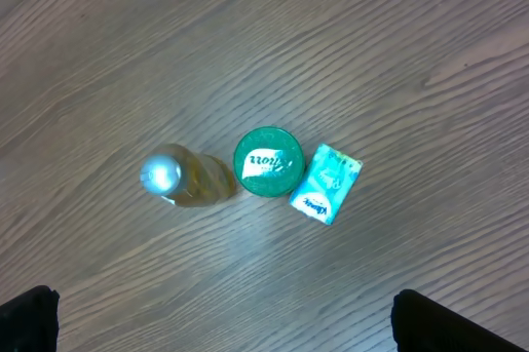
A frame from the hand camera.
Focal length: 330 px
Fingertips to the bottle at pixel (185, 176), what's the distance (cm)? 15.4 centimetres
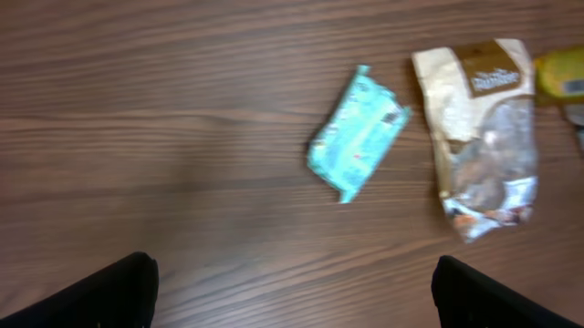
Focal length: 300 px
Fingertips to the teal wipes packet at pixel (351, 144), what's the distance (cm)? 22.2 centimetres
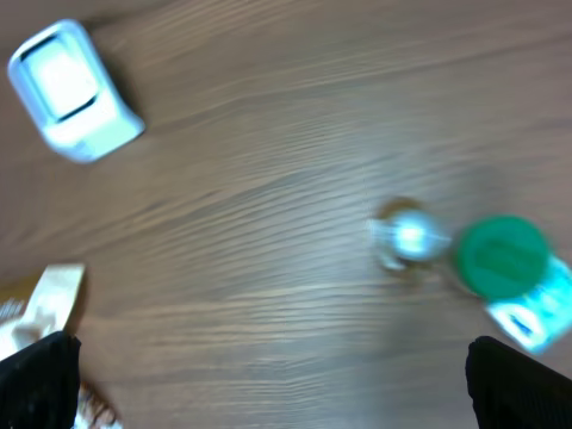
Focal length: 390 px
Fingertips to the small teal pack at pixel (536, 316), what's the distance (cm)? 31.7 centimetres
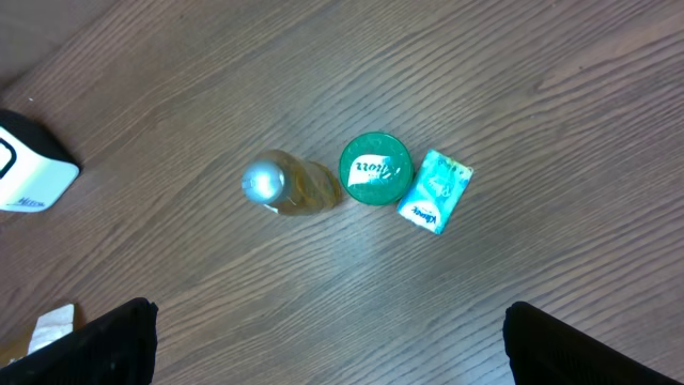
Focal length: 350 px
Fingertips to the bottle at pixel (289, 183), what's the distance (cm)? 15.5 centimetres
